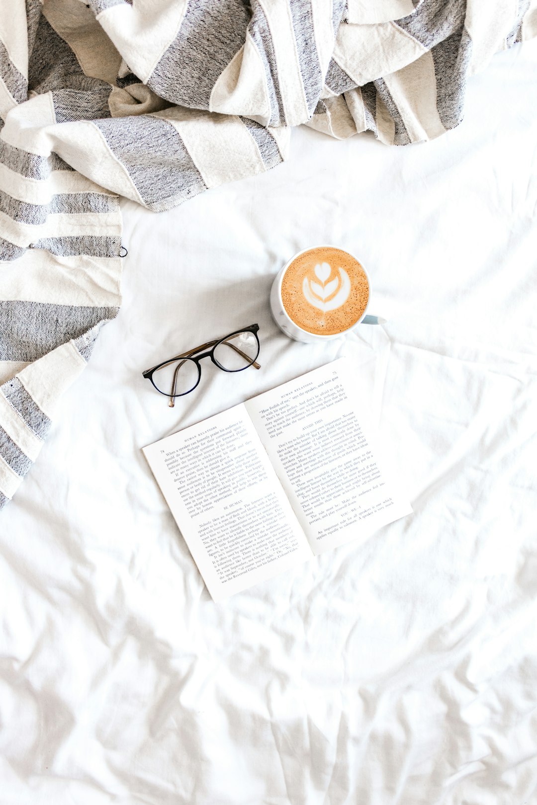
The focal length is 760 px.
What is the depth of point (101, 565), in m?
0.838
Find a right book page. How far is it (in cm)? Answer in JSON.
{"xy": [327, 456], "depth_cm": 87.4}
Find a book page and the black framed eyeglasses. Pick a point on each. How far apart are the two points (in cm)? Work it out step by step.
Book page: pixel (227, 503), depth ≈ 86.2 cm
Black framed eyeglasses: pixel (191, 368), depth ≈ 86.3 cm
Offset in the image plane ≈ 15.9 cm
Depth offset = 86.3 - 86.2 = 0.1 cm
Straight-line distance = sqrt(offset in the image plane^2 + depth offset^2) = sqrt(15.9^2 + 0.1^2) = 15.9 cm
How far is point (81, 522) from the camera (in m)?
0.838
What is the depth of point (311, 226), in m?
0.873
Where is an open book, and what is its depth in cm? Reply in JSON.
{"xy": [276, 479], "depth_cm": 87.1}
